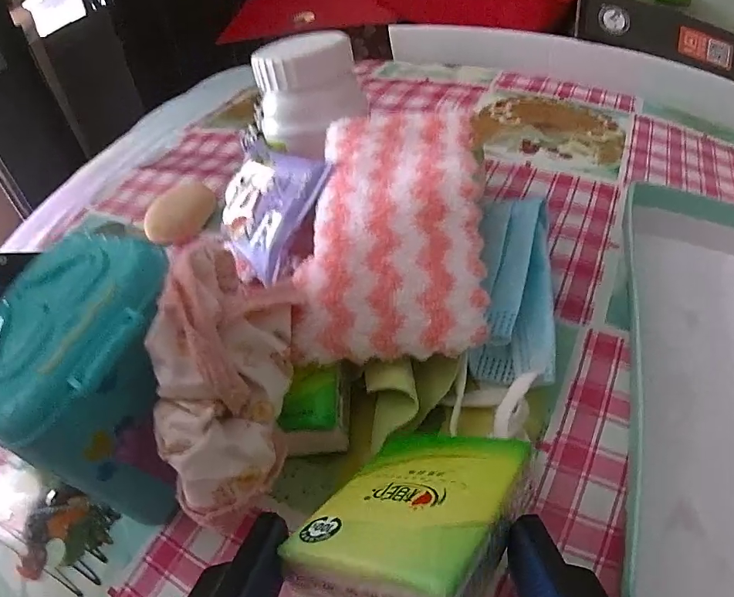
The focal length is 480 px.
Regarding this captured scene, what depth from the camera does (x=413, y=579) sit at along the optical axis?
0.263 feet

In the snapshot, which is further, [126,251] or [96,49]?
[96,49]

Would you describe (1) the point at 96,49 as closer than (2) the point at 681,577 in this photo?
No

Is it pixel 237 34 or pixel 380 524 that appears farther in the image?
pixel 237 34

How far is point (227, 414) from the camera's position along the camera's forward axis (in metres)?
0.13

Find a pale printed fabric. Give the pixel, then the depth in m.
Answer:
(214, 378), 0.123 m

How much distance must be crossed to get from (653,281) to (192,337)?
0.20 metres

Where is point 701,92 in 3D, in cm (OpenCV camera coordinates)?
(31.4, -22.3, 34.8)

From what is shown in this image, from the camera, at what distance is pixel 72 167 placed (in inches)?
25.88

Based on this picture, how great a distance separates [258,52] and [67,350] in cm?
18.4

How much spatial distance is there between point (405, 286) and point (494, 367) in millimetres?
50

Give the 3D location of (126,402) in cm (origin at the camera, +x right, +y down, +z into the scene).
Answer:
(-7.4, 2.8, 12.9)

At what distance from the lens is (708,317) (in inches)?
6.98

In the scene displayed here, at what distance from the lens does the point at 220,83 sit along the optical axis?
52.8cm

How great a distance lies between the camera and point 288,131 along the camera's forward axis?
23.4cm

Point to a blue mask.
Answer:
(519, 286)

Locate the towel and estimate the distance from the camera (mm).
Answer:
[400,239], 158 mm

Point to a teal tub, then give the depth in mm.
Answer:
(69, 354), 113 mm

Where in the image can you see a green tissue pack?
(407, 533)

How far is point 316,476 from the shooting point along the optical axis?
0.535 feet

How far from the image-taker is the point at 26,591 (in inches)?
5.44

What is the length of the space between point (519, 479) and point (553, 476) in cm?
4.2
